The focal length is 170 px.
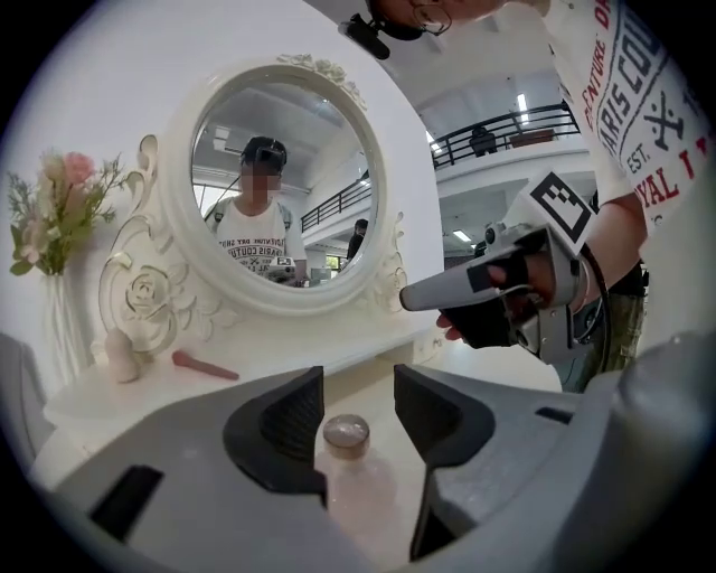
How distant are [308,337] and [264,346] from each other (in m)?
0.081

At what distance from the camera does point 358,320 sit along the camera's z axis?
0.397m

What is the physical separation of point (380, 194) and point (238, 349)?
50.7 cm

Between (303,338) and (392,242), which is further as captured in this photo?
(392,242)

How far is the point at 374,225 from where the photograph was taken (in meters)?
0.452

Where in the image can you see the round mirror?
[285, 178]

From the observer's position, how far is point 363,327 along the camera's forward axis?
406 millimetres

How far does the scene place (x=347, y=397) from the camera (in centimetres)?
27.1

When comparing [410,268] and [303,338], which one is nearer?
[303,338]

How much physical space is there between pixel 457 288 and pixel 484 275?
0.94 inches

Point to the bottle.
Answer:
[348, 447]

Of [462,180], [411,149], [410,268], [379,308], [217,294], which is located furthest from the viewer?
[462,180]

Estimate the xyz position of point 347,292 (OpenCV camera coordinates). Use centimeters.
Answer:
(-2.5, 1.6, 36.0)

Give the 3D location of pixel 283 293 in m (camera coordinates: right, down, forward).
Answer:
(-0.125, 0.014, 0.265)

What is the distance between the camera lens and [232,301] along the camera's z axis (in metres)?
0.214

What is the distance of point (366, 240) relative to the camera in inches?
17.56

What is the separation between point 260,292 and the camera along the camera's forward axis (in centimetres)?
23.8

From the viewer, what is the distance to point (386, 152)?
1.532 ft

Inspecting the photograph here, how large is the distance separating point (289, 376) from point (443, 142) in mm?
4243
